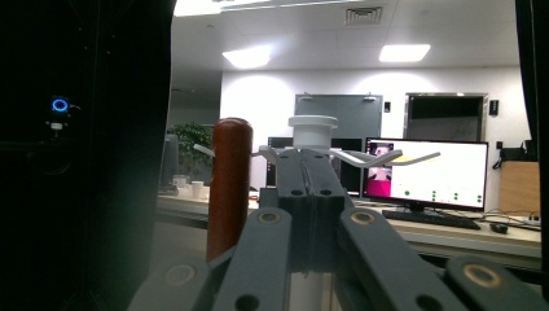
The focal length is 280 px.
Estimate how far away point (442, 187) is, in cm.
147.0
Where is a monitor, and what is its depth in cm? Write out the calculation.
Pixel: (440, 183)
Endpoints: (423, 208), (426, 141)
Size in the image = sqrt((426 - 423)^2 + (208 - 141)^2) = 67 px
True size ≈ 36.4 cm
Depth = focal length * true size / size in the image = 280 * 36.4 / 67 = 152.1 cm
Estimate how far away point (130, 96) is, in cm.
139.4
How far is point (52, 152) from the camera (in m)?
1.308
